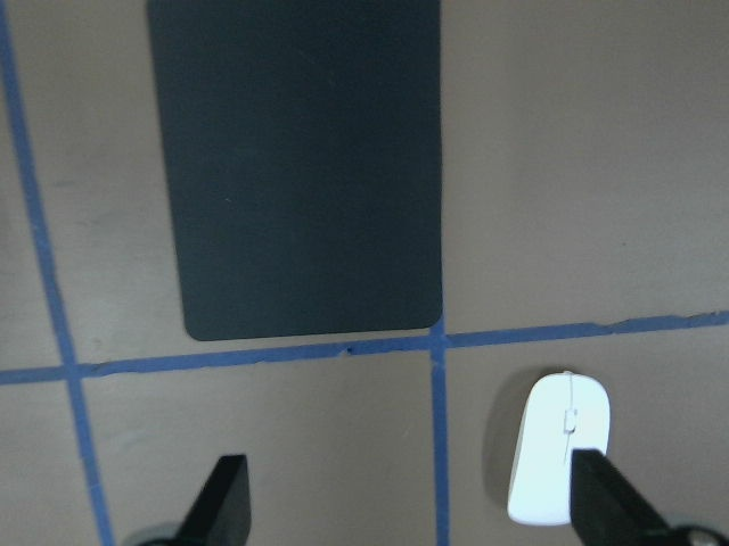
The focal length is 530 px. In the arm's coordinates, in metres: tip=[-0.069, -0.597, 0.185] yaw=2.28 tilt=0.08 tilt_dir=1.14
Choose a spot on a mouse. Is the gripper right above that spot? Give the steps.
Mouse: at (565, 418)
Spot straight below the gripper: (376, 311)
Gap right in the image ≈ 0.120 m
Gap up in the image ≈ -0.071 m
Image right, in the arm's axes = (cos(yaw), sin(yaw)) = (cos(2.28), sin(2.28)) = (-0.651, 0.759)
Image up, in the arm's axes = (-sin(yaw), cos(yaw)) = (-0.759, -0.651)
Move = gap right × image right + gap up × image up = 0.120 × (-0.651, 0.759) + (-0.071) × (-0.759, -0.651) = (-0.024, 0.137) m
New position = tip + move = (-0.069, -0.597) + (-0.024, 0.137) = (-0.093, -0.460) m
Distance to move = √((-0.024)² + 0.137²) = 0.139 m
Lined up (within 0.02 m)? 0.139 ≥ 0.02, so no
